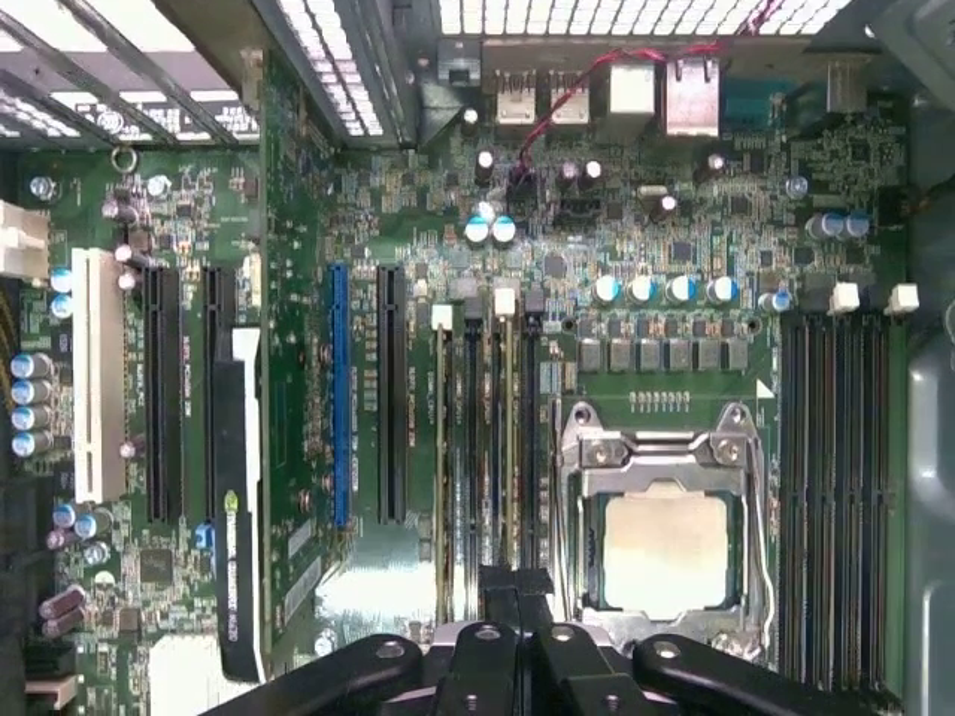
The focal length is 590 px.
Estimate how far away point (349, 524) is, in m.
0.214
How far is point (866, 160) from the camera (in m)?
0.212
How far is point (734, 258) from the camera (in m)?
0.212
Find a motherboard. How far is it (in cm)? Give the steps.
Pixel: (349, 381)
Opposite edges: (36, 389), (903, 380)
Span in the image = √((903 − 36)² + (389 − 380)²) = 867 px
Actual span ≈ 31.2 cm
Depth = focal length × actual span / span in the image = 590 × 31.2 / 867 = 21.2 cm
